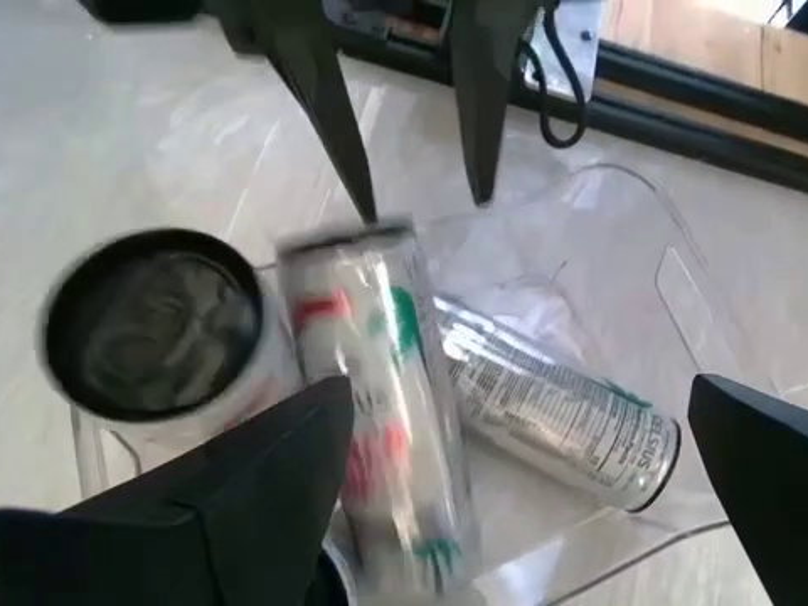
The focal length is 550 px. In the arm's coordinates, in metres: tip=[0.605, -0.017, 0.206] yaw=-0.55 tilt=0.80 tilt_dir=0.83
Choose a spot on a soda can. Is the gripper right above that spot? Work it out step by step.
Soda can: at (356, 288)
Spot straight below the gripper: (440, 474)
Offset right in the picture: about -0.040 m
Offset up in the picture: about 0.063 m
Picture right, in the arm's axes = (cos(yaw), sin(yaw)) = (cos(-0.55), sin(-0.55)) = (0.853, -0.523)
Picture up, in the arm's axes = (-sin(yaw), cos(yaw)) = (0.523, 0.853)
Move = offset right * picture right + offset up * picture up = -0.040 * (0.853, -0.523) + 0.063 * (0.523, 0.853) = (-0.001, 0.075) m
Goal = tip + move = (0.605, -0.017) + (-0.001, 0.075) = (0.604, 0.058) m
Length of the move = sqrt((-0.001)^2 + 0.075^2) = 0.075 m
Lined up (within 0.02 m)? 0.075 >= 0.02, so no
